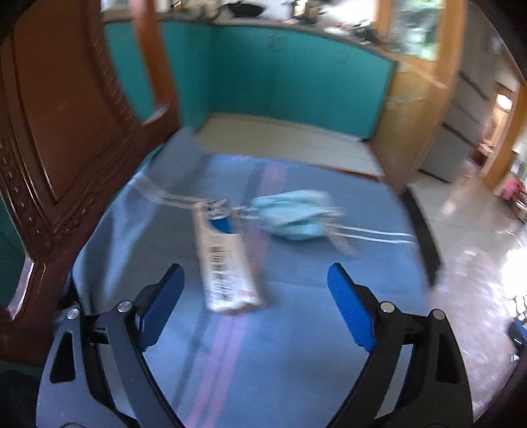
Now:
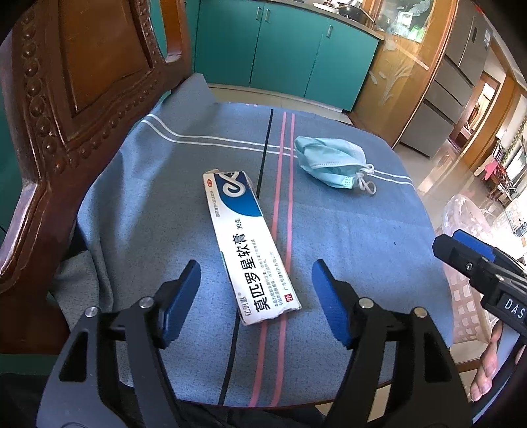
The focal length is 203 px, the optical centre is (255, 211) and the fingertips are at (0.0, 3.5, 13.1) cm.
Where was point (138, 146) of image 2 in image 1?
[126, 208]
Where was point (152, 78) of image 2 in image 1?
[130, 145]
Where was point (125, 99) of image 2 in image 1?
[102, 175]
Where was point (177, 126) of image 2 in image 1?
[162, 186]
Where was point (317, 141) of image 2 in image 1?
[281, 198]
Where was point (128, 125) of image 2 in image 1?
[107, 198]
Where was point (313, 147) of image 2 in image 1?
[277, 205]
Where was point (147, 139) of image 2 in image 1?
[134, 199]
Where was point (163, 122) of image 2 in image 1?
[151, 180]
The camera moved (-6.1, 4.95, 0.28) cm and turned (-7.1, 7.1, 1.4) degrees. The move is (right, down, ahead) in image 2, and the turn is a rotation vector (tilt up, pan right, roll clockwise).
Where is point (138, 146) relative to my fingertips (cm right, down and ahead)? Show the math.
Same point in image 1: (126, 208)
Lens distortion: too large to triangulate
Estimated depth ≈ 19.9 cm
Right of the camera ≈ -13.6 cm
Down from the camera ≈ -7.6 cm
From the fingertips = (right, down, depth) − fingertips = (-13.6, -7.6, 19.9) − (0.0, 3.5, 13.1) = (-13.6, -11.1, 6.8) cm
If I closed now, would that point be between the fingertips? no
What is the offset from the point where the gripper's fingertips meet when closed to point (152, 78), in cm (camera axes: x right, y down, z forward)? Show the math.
Same point in image 1: (130, 145)
Lens distortion: large, but it mostly cancels out here
With the camera's turn undone = (130, 145) rotated by (7.1, -7.1, -1.4) degrees = (82, 112)
Shift in x = 82 − 152 = -70 px
Pixels from centre = 82 − 255 = -173 px
Depth = (focal length × move right − pixels from centre × move ahead) / shift = (203 × (-6.1) − (-173) × 0.28) / (-70) = (-1238.3 − (-48.44)) / (-70) = -1189.86 / (-70) = 17.0 cm
Right of the camera ≈ -11.6 cm
Down from the camera ≈ -15.1 cm
From the fingertips = (right, down, depth) − fingertips = (-11.6, -15.1, 17.0) − (0.0, 3.5, 13.1) = (-11.6, -18.6, 3.9) cm
If I closed now, would that point be between the fingertips? no
